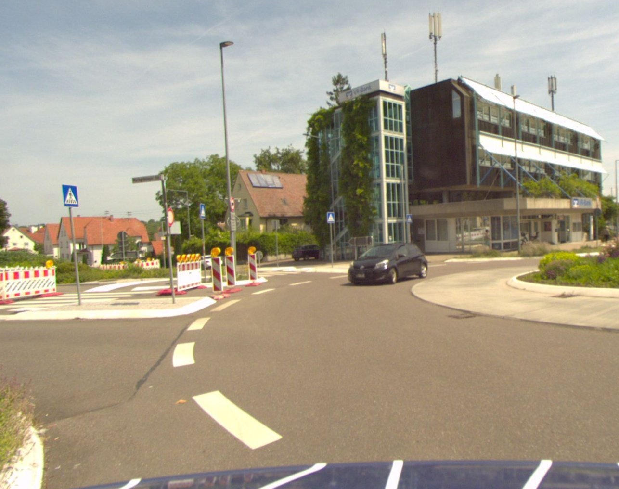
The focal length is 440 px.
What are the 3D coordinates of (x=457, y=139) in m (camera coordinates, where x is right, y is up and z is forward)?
(11.57, 8.12, 32.11)

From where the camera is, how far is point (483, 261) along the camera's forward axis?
2536 centimetres

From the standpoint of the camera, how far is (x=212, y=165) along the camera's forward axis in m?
68.9

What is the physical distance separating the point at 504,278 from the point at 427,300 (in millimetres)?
6727

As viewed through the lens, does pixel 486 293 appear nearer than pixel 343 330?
No

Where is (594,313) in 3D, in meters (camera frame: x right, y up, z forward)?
(5.35, -1.29, 7.28)

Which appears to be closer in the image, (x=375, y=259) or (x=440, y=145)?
(x=375, y=259)

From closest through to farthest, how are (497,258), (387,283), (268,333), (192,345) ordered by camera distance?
1. (192,345)
2. (268,333)
3. (387,283)
4. (497,258)

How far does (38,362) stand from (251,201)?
53.0 m

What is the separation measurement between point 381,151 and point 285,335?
26.9 m

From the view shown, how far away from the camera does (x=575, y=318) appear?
709cm

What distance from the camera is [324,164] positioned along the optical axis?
38.2 meters

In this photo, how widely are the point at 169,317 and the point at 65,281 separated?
12.5 metres

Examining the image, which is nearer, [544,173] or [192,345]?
[192,345]

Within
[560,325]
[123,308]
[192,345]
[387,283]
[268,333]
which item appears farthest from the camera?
[387,283]

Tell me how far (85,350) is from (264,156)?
2837 inches

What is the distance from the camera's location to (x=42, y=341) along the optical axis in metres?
9.79

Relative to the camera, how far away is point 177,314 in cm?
1113

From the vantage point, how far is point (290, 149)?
8006cm

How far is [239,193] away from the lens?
62.7 metres

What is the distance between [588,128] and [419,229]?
29368 mm

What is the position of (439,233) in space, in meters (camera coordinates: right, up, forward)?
(10.90, 0.90, 34.66)

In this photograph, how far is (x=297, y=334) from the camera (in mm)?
8162
